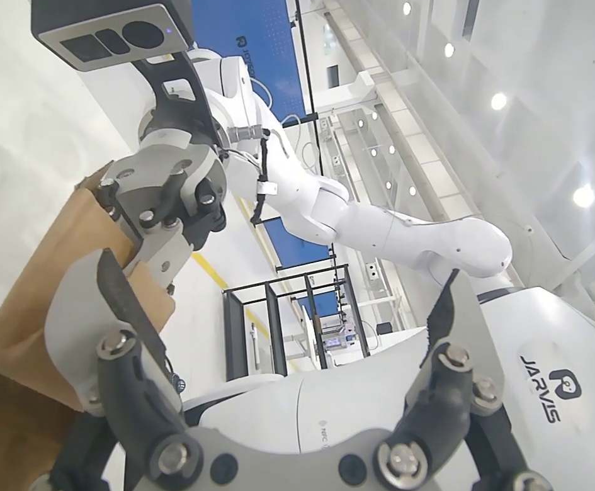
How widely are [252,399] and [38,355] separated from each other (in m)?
0.460

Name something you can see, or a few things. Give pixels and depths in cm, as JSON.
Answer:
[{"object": "carton", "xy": [26, 303], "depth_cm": 9.4}]

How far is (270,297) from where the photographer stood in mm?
2549

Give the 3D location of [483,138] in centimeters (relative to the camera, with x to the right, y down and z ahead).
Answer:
(294.7, -169.8, 476.5)

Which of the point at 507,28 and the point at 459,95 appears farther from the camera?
the point at 459,95

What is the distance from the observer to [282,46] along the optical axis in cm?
263.7

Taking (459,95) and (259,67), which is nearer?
(259,67)

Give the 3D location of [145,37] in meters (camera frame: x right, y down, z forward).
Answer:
(-0.069, -0.095, 0.135)

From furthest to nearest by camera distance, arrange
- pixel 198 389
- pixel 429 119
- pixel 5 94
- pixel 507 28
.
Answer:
pixel 429 119
pixel 507 28
pixel 198 389
pixel 5 94

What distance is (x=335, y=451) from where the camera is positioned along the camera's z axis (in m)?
0.059

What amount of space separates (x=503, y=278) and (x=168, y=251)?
51.8 cm

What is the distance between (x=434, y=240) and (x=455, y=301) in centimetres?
44.0

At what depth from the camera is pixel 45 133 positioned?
0.335 metres

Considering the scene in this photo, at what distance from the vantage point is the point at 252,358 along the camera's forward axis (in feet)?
8.875

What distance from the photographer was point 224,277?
8.853ft

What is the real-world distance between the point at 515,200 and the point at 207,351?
4810 mm

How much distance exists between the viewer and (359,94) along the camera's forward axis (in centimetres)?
635.7

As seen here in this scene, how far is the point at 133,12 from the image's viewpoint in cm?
12.0
